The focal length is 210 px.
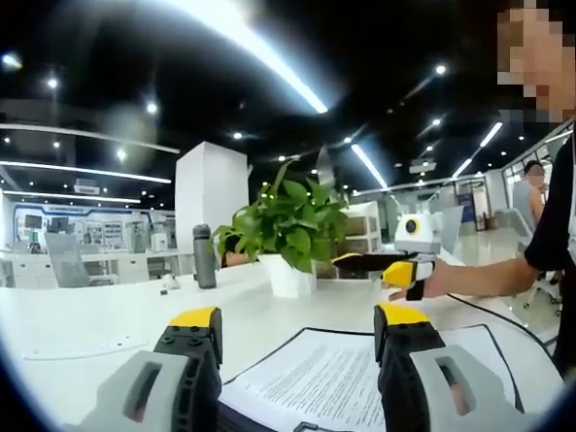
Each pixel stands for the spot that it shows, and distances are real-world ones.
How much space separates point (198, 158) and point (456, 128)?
5.093m

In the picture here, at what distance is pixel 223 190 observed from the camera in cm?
349.3

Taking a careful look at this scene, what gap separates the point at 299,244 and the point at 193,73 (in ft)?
8.555

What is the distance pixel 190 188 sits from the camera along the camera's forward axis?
10.860ft

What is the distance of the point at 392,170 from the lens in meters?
5.162

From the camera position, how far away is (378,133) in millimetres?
3480

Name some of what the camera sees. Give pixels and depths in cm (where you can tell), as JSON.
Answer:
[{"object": "bound document", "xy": [318, 373], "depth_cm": 19.2}, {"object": "grey bottle", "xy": [204, 255], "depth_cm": 67.5}, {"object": "potted green plant", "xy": [290, 227], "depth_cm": 47.1}, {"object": "white table", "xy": [93, 315]}, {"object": "thin cable", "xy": [506, 319]}]

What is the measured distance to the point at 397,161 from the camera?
4.578 meters

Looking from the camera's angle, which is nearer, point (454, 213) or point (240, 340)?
point (240, 340)

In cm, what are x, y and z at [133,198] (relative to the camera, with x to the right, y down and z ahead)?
(-460.6, -49.9, 484.2)

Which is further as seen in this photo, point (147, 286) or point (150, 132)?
point (150, 132)

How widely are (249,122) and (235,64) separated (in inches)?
50.72

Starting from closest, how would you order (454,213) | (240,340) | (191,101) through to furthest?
1. (240,340)
2. (454,213)
3. (191,101)

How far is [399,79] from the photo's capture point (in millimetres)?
2047

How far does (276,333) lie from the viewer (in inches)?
12.72

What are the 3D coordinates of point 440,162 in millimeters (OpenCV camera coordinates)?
(4257, -1487, 4450)

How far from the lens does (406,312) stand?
0.087 metres

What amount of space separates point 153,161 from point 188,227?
2.023 meters
